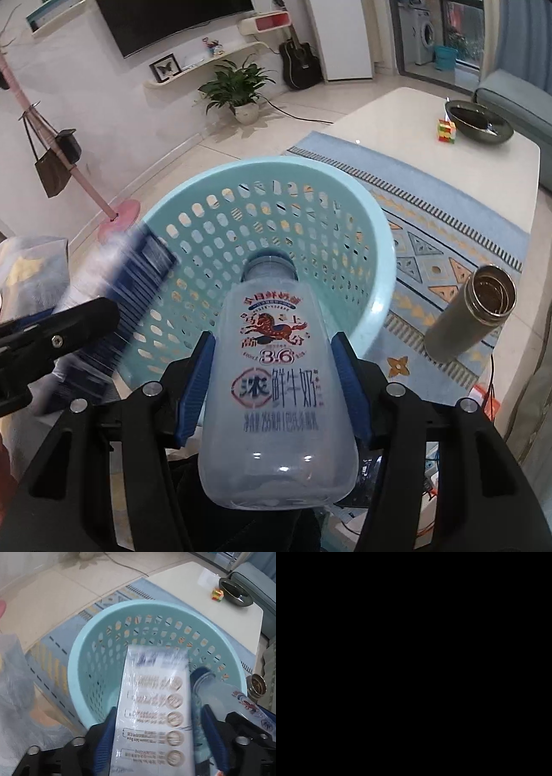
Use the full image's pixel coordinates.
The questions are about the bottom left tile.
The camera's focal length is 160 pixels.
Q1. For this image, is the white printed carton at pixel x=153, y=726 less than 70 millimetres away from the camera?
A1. Nope

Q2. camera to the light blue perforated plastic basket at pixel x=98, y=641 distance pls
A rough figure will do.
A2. Looks like 257 millimetres.

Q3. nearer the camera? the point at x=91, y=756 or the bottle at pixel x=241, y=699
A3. The point at x=91, y=756 is the nearer one.

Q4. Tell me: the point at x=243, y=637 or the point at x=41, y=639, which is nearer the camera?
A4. Looks like the point at x=41, y=639.

